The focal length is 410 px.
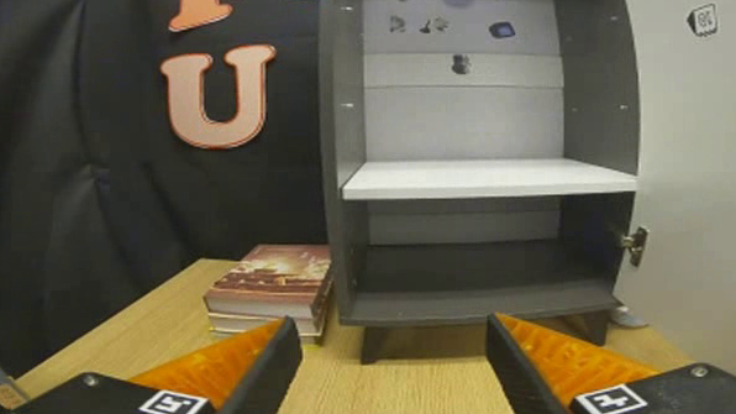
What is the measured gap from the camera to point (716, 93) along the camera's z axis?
24.0cm

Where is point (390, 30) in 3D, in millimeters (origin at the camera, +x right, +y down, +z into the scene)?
(41, -381, 676)

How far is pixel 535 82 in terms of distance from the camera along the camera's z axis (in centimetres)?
67.5

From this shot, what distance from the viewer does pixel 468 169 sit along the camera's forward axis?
584mm

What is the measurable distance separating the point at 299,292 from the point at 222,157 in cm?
48.8

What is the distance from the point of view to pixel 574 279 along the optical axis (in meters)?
0.58

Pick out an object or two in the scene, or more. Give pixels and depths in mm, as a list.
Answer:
- dark cabinet [460, 88]: 692 mm

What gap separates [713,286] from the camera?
26.8 centimetres

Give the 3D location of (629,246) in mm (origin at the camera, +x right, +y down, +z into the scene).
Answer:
(342, 68, 432)

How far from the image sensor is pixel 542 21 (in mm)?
648

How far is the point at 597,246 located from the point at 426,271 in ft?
1.00

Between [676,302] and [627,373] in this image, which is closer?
[627,373]

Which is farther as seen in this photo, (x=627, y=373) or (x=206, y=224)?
(x=206, y=224)

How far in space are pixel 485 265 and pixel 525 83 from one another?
15.85 inches

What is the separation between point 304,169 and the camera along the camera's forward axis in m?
0.93

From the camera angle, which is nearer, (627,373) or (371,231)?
(627,373)

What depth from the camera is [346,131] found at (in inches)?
19.80

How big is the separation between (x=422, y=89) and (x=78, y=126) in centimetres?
99.2
